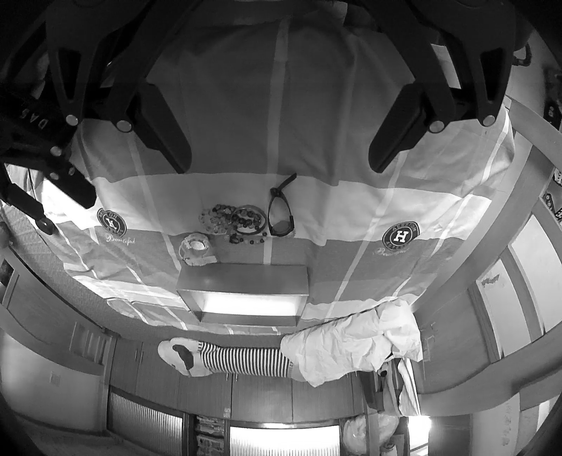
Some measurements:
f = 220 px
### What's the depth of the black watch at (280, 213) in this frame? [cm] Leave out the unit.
34.7

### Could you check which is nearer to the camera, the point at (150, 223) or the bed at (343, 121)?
bed at (343, 121)

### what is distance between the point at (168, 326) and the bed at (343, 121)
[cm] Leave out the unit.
103.0

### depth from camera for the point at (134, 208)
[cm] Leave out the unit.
32.7

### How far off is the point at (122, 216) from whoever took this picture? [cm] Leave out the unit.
34.0

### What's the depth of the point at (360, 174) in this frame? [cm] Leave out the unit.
28.9

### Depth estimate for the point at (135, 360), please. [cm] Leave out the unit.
114.6

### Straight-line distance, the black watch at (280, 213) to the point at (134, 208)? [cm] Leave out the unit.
26.8

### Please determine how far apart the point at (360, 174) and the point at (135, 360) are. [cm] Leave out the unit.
183.3

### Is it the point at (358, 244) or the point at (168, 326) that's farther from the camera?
point at (168, 326)

